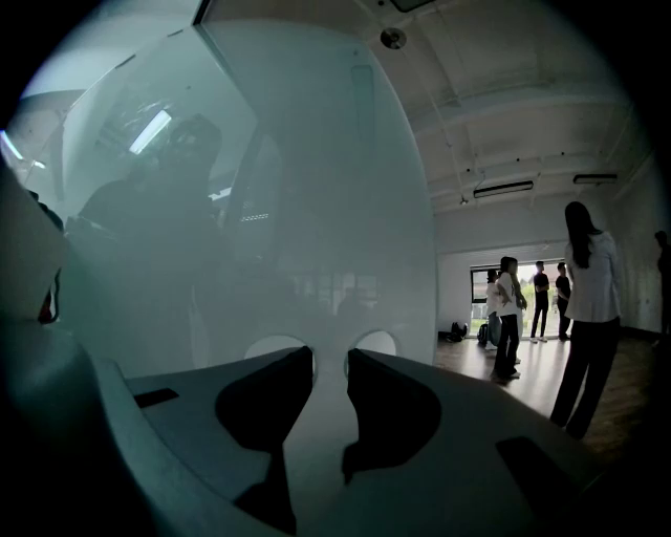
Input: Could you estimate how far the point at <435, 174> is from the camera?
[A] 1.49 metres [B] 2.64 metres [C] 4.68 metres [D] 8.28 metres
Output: B
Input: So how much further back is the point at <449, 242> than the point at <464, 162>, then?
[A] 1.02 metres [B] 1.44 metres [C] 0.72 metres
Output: B
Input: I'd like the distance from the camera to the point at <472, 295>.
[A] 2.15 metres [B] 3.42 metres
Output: B
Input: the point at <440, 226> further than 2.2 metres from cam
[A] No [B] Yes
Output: B
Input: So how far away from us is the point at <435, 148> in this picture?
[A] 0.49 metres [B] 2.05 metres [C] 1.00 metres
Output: B
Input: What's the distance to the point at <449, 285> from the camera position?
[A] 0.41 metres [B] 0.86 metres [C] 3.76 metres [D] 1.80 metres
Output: C
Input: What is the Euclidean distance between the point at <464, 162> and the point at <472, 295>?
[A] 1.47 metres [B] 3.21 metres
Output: B
